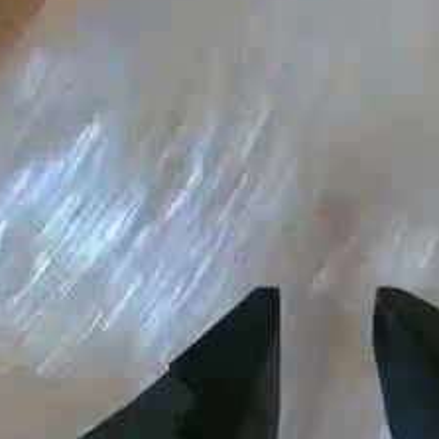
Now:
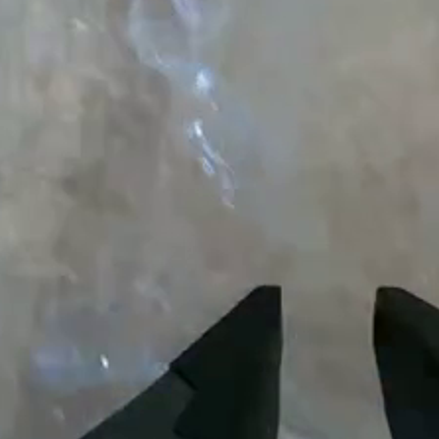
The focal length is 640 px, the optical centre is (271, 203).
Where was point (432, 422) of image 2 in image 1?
on the gripper
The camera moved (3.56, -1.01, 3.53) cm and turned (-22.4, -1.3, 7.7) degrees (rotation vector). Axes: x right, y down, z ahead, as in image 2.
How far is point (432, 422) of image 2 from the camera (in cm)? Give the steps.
Same point in image 1: it moves with the camera, so can't triangulate
Estimated depth ≈ 7.9 cm
